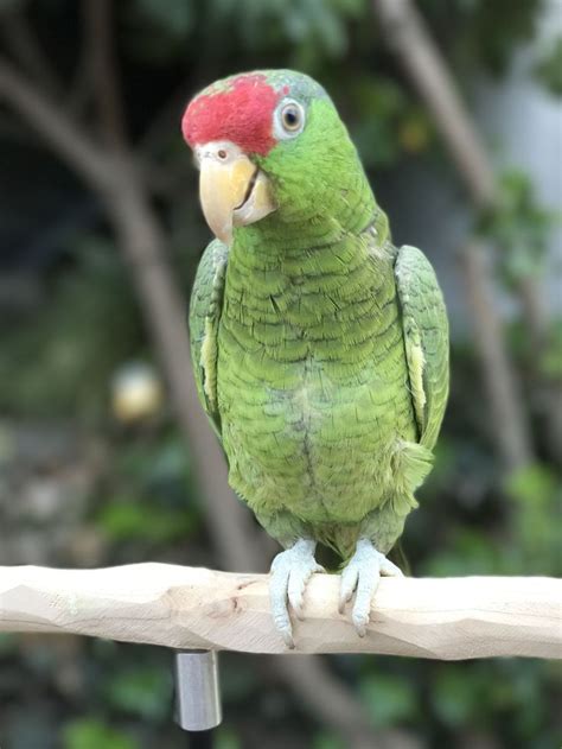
Input: How wide do my fingers need to spread to hold the green parrot seen at [310, 336], in cm? Just the number.
Output: 11.5
